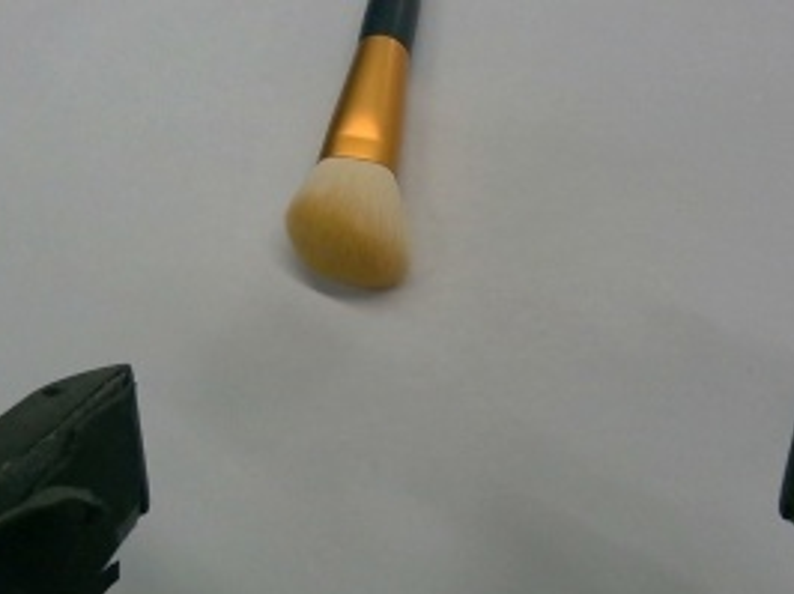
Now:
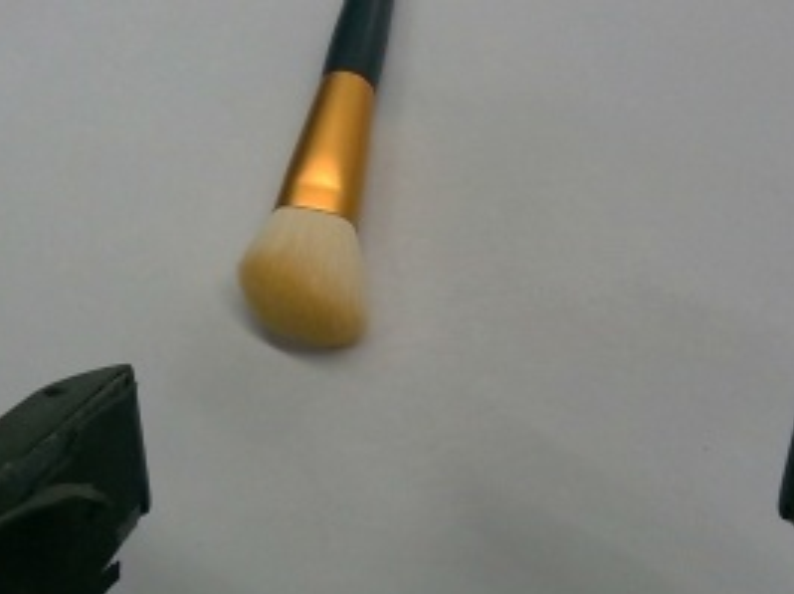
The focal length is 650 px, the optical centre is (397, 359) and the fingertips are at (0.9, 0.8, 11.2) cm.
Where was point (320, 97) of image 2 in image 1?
[358, 60]
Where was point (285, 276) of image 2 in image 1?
[330, 216]
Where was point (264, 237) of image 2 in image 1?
[309, 184]
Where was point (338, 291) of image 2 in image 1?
[382, 229]
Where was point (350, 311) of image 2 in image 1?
[393, 250]
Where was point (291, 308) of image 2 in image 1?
[336, 248]
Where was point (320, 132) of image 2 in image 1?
[359, 90]
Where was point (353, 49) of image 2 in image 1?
[387, 17]
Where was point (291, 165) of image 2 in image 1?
[332, 122]
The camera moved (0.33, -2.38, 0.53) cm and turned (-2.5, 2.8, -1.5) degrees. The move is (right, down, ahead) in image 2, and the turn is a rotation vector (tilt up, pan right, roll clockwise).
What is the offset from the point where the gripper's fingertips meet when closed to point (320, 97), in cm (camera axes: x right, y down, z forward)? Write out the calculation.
Same point in image 1: (358, 60)
Lens distortion: small
With the camera's turn undone = (358, 60) rotated by (2.5, -2.8, 1.5) degrees = (333, 22)
Parallax in y = 22 - 97 = -75 px
Pixels from centre = 22 - 359 = -337 px
Depth = (focal length * move down - pixels from centre * move ahead) / parallax = (650 * (-2.38) - (-337) * 0.53) / (-75) = (-1547 - (-178.61)) / (-75) = -1368.39 / (-75) = 18.2 cm
Right of the camera = (x - centre x) * depth / focal length = (320 - 397) * 18.2 / 650 = -2.2 cm
Down from the camera = (y - centre y) * depth / focal length = (97 - 359) * 18.2 / 650 = -7.3 cm
From the fingertips = (right, down, depth) - fingertips = (-2.2, -7.3, 18.2) - (0.9, 0.8, 11.2) = (-3.1, -8.1, 7.0) cm
Between the fingers? no
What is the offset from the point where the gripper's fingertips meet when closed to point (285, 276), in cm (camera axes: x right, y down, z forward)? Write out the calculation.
Same point in image 1: (330, 216)
Lens distortion: small
With the camera's turn undone = (330, 216) rotated by (2.5, -2.8, 1.5) degrees = (301, 183)
Parallax in y = 183 - 276 = -93 px
Pixels from centre = 183 - 359 = -176 px
Depth = (focal length * move down - pixels from centre * move ahead) / parallax = (650 * (-2.38) - (-176) * 0.53) / (-93) = (-1547 - (-93.28)) / (-93) = -1453.72 / (-93) = 15.6 cm
Right of the camera = (x - centre x) * depth / focal length = (285 - 397) * 15.6 / 650 = -2.7 cm
Down from the camera = (y - centre y) * depth / focal length = (276 - 359) * 15.6 / 650 = -2.0 cm
From the fingertips = (right, down, depth) - fingertips = (-2.7, -2.0, 15.6) - (0.9, 0.8, 11.2) = (-3.6, -2.8, 4.4) cm
Between the fingers? no
